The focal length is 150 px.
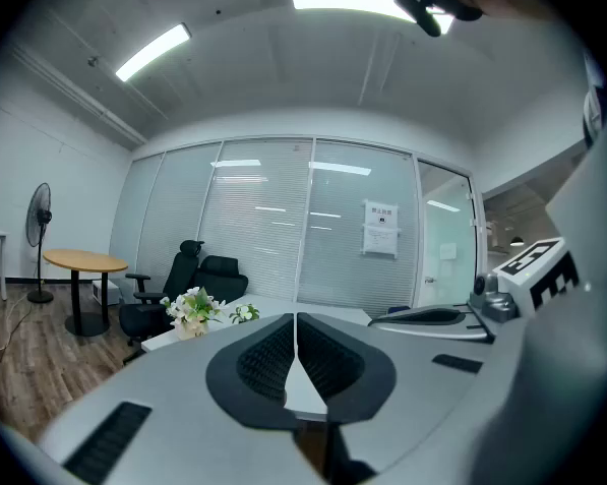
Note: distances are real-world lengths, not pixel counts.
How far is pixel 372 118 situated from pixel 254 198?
1734 mm

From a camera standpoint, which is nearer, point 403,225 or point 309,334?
point 309,334

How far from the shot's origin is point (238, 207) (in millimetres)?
1462

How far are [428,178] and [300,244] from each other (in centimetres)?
164.1

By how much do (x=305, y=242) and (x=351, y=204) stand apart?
1.820 ft

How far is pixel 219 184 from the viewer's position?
1.526 m

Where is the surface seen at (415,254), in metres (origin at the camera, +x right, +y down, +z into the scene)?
(1.058, 0.117, 1.288)

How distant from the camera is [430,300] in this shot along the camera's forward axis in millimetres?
1264

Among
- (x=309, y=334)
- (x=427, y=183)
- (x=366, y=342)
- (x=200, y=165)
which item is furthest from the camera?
(x=200, y=165)

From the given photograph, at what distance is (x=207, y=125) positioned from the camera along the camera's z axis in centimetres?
167.2

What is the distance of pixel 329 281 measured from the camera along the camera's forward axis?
1312mm

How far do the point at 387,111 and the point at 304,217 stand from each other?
185.8cm

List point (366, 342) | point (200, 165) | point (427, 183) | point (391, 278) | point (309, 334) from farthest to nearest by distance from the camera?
point (200, 165) > point (427, 183) > point (391, 278) > point (309, 334) > point (366, 342)

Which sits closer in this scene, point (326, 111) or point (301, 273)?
point (301, 273)

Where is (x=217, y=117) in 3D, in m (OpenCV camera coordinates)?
(-1.250, -1.859, 1.682)

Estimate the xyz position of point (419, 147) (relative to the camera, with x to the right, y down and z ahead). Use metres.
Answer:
(1.389, -1.109, 1.419)

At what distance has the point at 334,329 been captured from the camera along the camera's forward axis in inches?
3.20

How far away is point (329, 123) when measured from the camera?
1.521m

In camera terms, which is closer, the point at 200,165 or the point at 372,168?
the point at 372,168

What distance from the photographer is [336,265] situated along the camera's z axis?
1.327 m

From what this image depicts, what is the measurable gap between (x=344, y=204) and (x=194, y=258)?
4.788 feet

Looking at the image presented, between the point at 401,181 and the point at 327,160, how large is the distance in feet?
2.588

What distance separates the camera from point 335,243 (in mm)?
1352
